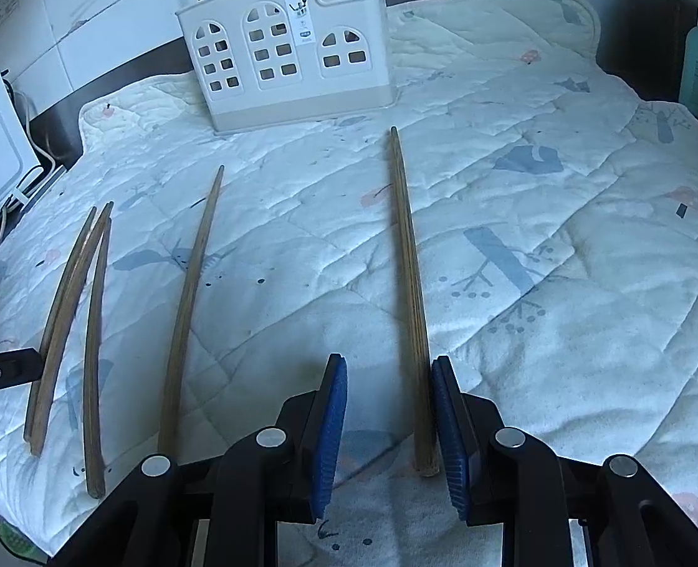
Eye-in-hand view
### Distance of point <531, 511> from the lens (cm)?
About 5.3 centimeters

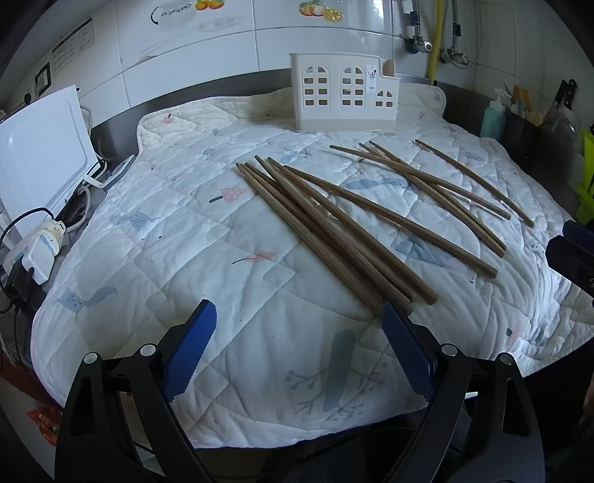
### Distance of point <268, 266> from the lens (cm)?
About 15.5 centimeters

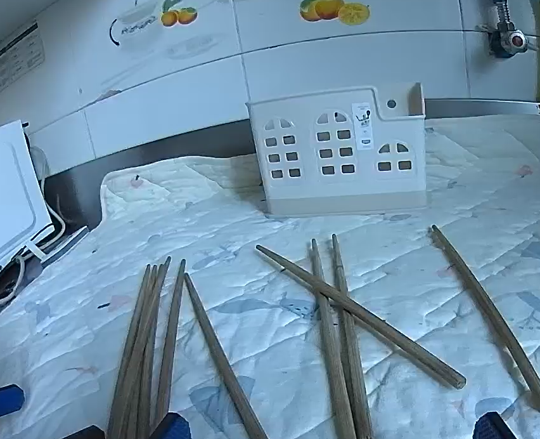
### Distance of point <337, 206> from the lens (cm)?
About 43.6 centimeters

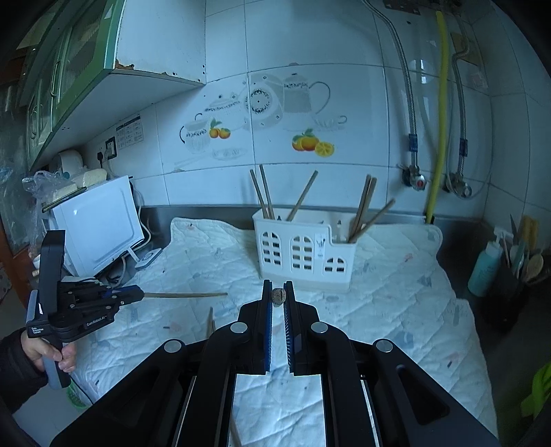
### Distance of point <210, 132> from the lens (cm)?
About 50.8 centimeters

